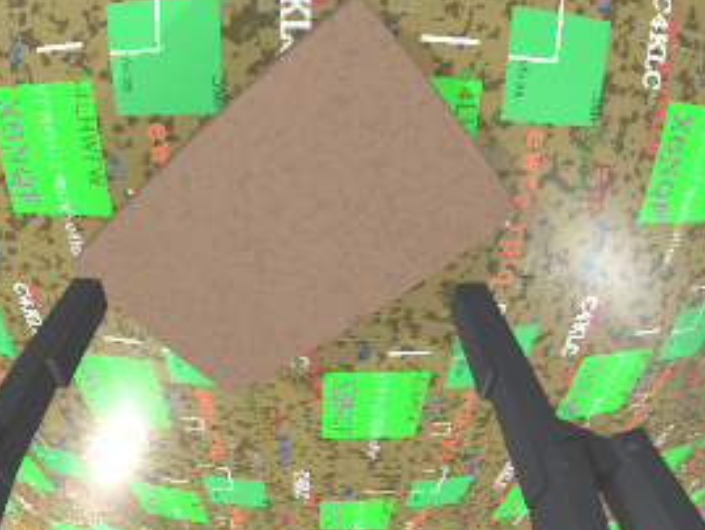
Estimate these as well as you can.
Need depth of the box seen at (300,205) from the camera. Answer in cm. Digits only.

17.1

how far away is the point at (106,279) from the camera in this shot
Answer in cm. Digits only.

18.7

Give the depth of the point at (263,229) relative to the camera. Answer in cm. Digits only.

17.6

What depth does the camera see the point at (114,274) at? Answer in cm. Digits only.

18.5

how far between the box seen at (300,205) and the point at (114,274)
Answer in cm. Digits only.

9.0

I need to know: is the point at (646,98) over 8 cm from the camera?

yes

